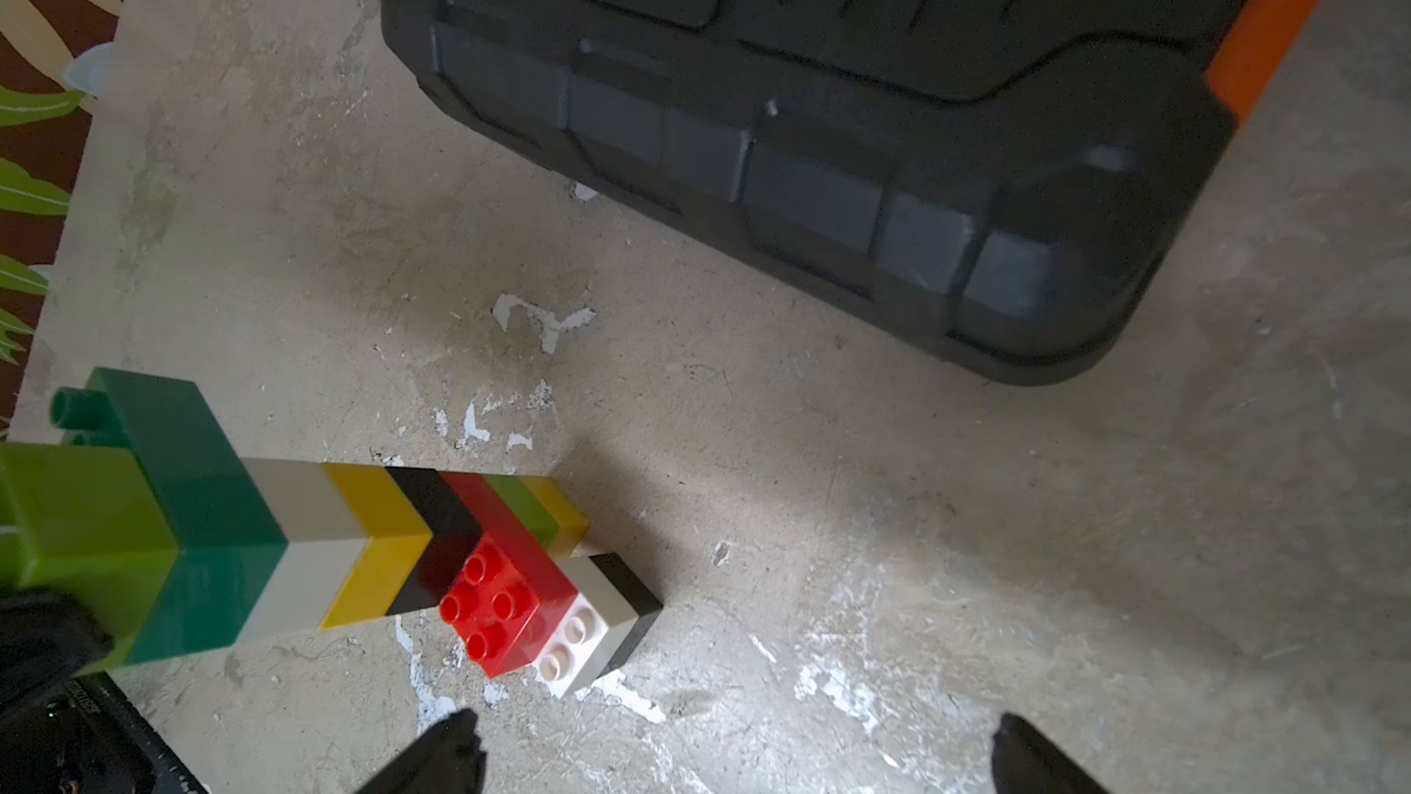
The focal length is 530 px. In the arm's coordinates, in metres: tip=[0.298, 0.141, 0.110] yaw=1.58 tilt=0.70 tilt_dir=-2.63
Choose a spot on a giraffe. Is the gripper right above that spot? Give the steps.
Giraffe: at (364, 546)
Where the gripper would land: (834, 638)
Offset right in the image ≈ -0.104 m
Offset up in the image ≈ 0.031 m
Image right, in the arm's axes = (cos(yaw), sin(yaw)) = (cos(1.58), sin(1.58)) = (-0.009, 1.000)
Image up, in the arm's axes = (-sin(yaw), cos(yaw)) = (-1.000, -0.009)
Move = offset right × image right + offset up × image up = -0.104 × (-0.009, 1.000) + 0.031 × (-1.000, -0.009) = (-0.030, -0.104) m
New position = tip + move = (0.298, 0.141) + (-0.030, -0.104) = (0.268, 0.037) m
Distance to move = √((-0.030)² + (-0.104)²) = 0.108 m
Lined up (within 0.02 m)? 0.108 ≥ 0.02, so no
